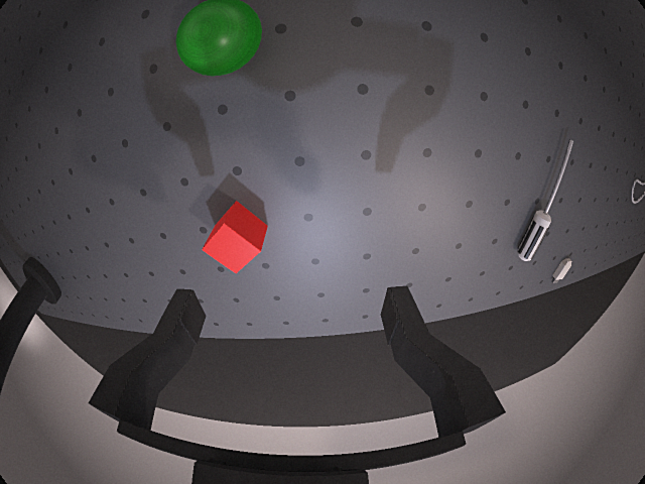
| Distance (the ball near (x=219, y=36), the screwdriver near (x=540, y=220)) | 26.4 centimeters |
| Distance (the plug near (x=561, y=270), the cube near (x=236, y=238)) | 37.5 centimeters |
| Distance (pixel (x=379, y=394), pixel (x=503, y=42)) | 294.5 centimeters |
| Distance (pixel (x=436, y=175), pixel (x=82, y=136)) | 27.7 centimeters |
| Distance (pixel (x=570, y=118), pixel (x=387, y=259)) | 21.7 centimeters |
| farther of the cube near (x=236, y=238) and the plug near (x=561, y=270) | the plug |
| range offset the screwdriver near (x=540, y=220) behind the ball near (x=219, y=36) | 9.1 centimeters |
